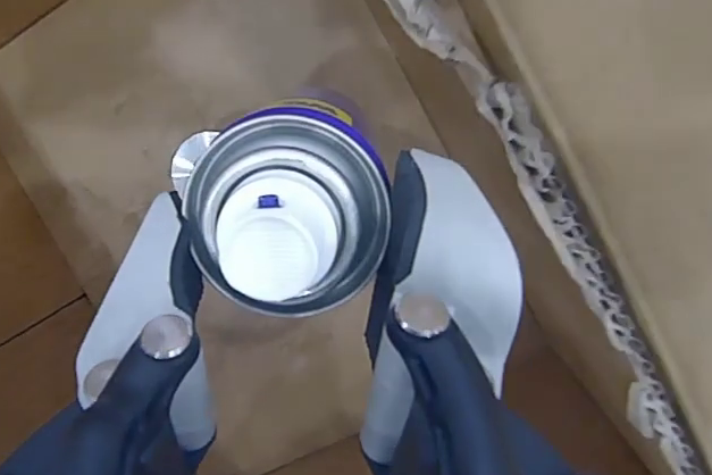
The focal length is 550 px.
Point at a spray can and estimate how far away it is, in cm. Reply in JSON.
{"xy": [283, 196], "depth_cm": 10.0}
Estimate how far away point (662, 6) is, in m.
0.11
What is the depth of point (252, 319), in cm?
30.9
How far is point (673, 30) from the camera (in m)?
0.11
